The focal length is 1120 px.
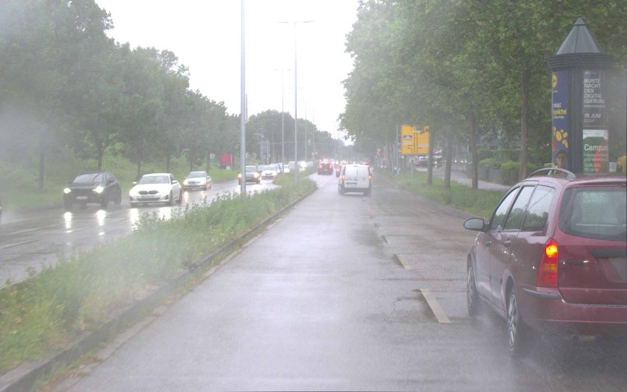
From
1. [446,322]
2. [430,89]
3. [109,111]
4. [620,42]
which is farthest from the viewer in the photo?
[109,111]

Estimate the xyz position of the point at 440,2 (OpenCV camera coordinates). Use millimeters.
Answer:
(4071, -5922, 35277)

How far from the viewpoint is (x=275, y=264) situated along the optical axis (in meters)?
17.3

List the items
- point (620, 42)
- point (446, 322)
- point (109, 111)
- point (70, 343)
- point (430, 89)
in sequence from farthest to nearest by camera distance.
point (109, 111)
point (430, 89)
point (620, 42)
point (446, 322)
point (70, 343)

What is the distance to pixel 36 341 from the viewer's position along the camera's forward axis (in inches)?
316

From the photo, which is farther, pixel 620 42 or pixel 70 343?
pixel 620 42

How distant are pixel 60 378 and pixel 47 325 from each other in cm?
63

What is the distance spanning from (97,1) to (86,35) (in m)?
2.78

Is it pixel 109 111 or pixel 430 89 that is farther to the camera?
pixel 109 111

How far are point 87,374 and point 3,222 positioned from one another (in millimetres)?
27277

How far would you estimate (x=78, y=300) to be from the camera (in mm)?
8873

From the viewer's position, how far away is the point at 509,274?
26.3 feet

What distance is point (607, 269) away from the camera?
7.65 m

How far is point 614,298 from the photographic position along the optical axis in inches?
301

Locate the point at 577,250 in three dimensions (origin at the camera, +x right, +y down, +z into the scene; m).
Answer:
(1.83, 0.40, 7.71)

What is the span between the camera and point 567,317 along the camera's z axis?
25.1ft

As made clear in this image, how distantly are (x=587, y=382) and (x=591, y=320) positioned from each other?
458 millimetres

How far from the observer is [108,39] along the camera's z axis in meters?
62.2

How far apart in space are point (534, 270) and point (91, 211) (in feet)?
145

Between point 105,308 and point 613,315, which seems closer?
point 613,315

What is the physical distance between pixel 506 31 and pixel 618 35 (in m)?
3.52

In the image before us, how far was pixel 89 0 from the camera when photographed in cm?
6175

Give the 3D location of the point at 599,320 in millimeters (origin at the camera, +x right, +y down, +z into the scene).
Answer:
(1954, 865, 7579)
